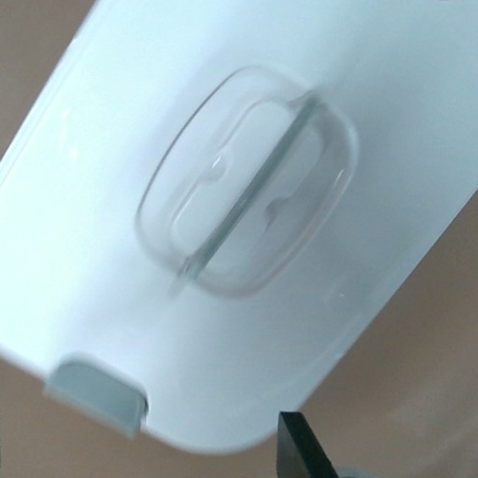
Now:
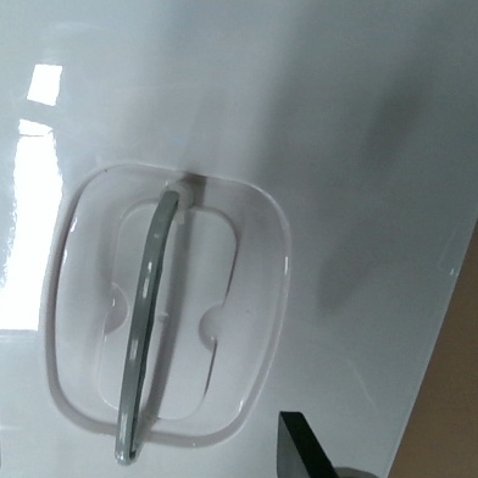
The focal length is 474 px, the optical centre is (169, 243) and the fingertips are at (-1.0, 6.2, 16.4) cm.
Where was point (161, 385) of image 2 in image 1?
[222, 240]
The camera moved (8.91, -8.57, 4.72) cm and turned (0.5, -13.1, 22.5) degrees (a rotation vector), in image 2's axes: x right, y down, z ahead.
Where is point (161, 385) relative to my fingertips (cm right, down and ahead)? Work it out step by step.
Match in image 1: (222, 240)
Lens distortion: small
Corrected for the turn = (222, 240) rotated by (-0.5, 13.1, -22.5) degrees = (329, 201)
Shift in y = 201 - 385 = -184 px
Pixels from centre = 201 - 243 = -42 px
Depth = (focal length * move down - pixels from centre * move ahead) / shift = (474 * (-8.57) - (-42) * 4.72) / (-184) = (-4062.18 - (-198.24)) / (-184) = -3863.94 / (-184) = 21.0 cm
Right of the camera = (x - centre x) * depth / focal length = (161 - 169) * 21.0 / 474 = -0.4 cm
Down from the camera = (y - centre y) * depth / focal length = (385 - 243) * 21.0 / 474 = 6.3 cm
From the fingertips = (right, down, depth) - fingertips = (-0.4, 6.3, 21.0) - (-1.0, 6.2, 16.4) = (0.6, 0.1, 4.6) cm
Between the fingers? no
